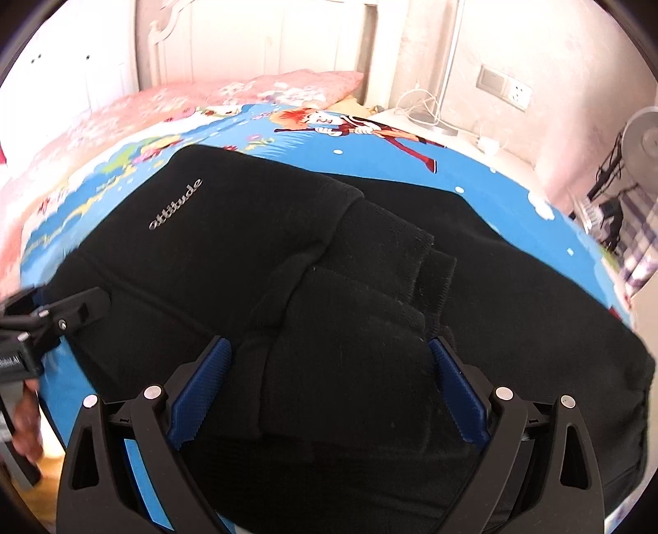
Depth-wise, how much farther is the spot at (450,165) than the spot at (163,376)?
0.232 metres
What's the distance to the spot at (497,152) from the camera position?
0.552 metres
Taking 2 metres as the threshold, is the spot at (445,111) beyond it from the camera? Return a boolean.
false
